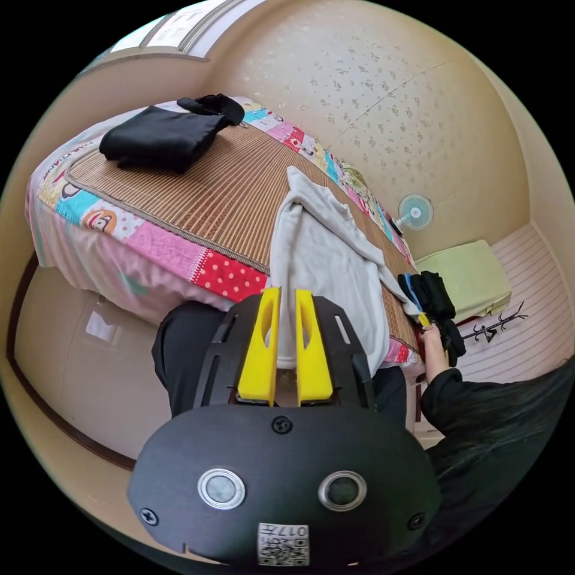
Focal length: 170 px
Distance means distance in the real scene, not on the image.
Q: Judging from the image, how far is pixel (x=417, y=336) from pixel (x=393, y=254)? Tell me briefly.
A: 20.3 inches
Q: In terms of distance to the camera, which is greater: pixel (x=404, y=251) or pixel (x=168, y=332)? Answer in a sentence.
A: I think pixel (x=404, y=251).
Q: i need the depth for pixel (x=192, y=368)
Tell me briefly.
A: 7.6 inches or so.
